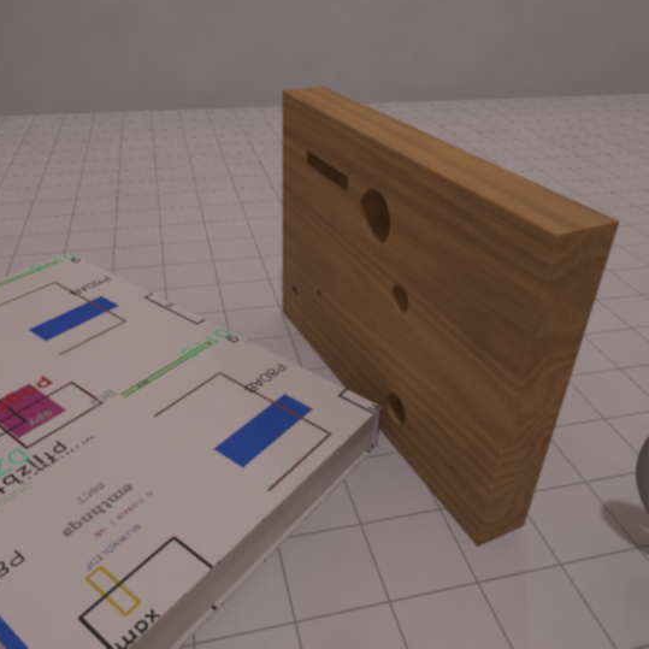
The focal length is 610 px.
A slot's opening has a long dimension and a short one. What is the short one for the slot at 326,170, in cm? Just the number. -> 0.7
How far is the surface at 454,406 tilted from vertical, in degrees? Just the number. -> 0
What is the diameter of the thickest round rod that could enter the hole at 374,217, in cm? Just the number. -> 2.3
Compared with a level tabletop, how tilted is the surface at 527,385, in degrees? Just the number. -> 90
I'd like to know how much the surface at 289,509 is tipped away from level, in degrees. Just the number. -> 90
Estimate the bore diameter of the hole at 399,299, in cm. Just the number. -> 1.2
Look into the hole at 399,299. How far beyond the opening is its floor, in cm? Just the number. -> 0.5
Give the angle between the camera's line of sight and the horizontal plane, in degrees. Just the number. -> 33
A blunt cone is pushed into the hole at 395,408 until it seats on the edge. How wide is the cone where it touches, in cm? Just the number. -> 1.4
